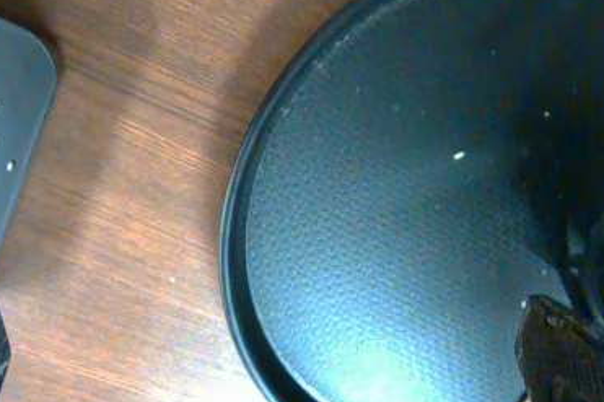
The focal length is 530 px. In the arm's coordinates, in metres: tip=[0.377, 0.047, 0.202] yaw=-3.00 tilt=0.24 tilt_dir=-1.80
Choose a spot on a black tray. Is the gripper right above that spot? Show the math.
Black tray: pixel (542, 72)
Going straight down, the gripper lands at: (232, 113)
Offset right in the image ≈ 0.183 m
Offset up in the image ≈ 0.024 m
Image right, in the arm's axes = (cos(yaw), sin(yaw)) = (cos(-3.00), sin(-3.00)) = (-0.990, -0.141)
Image up, in the arm's axes = (-sin(yaw), cos(yaw)) = (0.141, -0.990)
Move = offset right × image right + offset up × image up = 0.183 × (-0.990, -0.141) + 0.024 × (0.141, -0.990) = (-0.178, -0.050) m
New position = tip + move = (0.377, 0.047) + (-0.178, -0.050) = (0.199, -0.003) m
Distance to move = √((-0.178)² + (-0.050)²) = 0.185 m
Lined up (within 0.02 m)? 0.185 ≥ 0.02, so no
